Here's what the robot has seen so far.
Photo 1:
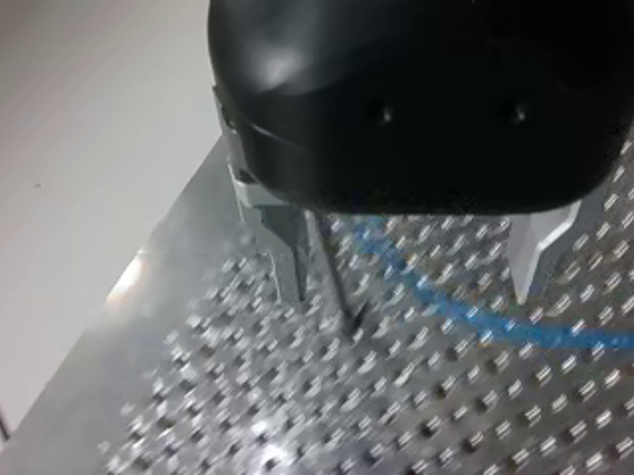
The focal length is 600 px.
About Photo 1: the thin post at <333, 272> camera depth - 27.8 cm
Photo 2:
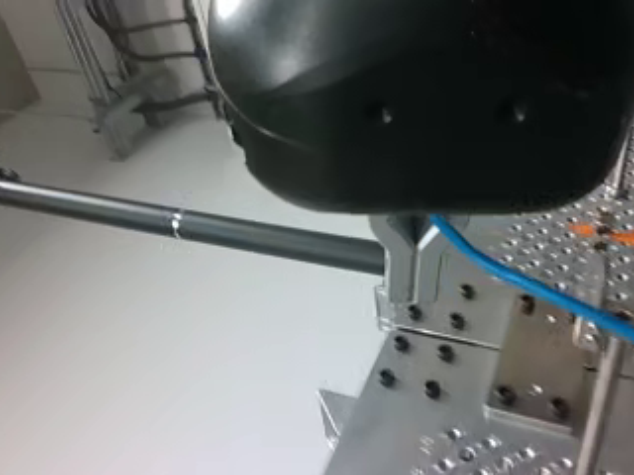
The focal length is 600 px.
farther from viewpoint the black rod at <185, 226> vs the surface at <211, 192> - the surface at <211, 192>
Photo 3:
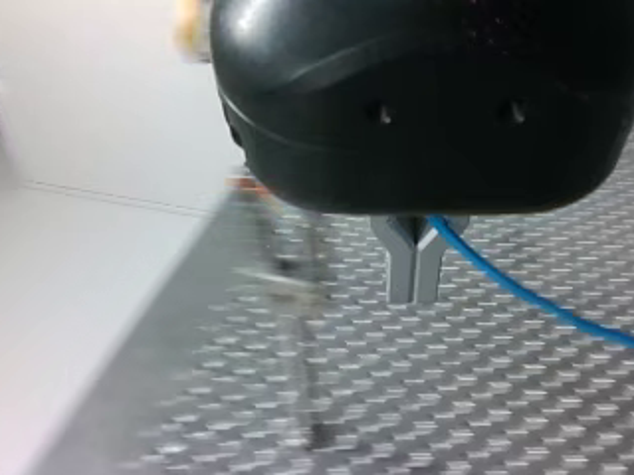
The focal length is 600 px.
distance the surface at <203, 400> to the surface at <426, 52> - 31.3 cm
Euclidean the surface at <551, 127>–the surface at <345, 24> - 3.1 cm
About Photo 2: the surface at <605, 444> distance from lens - 31.7 cm
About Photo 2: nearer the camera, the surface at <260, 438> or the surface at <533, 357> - the surface at <533, 357>
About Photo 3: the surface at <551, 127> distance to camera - 8.0 cm
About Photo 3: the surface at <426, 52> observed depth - 7.3 cm
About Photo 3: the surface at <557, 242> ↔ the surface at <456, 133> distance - 41.7 cm
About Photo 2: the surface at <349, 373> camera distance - 128.9 cm
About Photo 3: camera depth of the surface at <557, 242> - 46.1 cm
